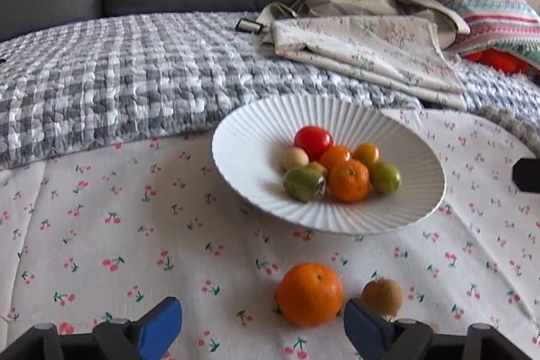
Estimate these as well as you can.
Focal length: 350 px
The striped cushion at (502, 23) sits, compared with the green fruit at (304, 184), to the right in the photo.
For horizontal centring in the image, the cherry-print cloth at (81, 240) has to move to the right.
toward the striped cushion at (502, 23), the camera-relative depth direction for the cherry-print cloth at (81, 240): farther
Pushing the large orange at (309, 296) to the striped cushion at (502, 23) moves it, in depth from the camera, farther
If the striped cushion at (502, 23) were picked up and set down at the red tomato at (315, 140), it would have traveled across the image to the left.
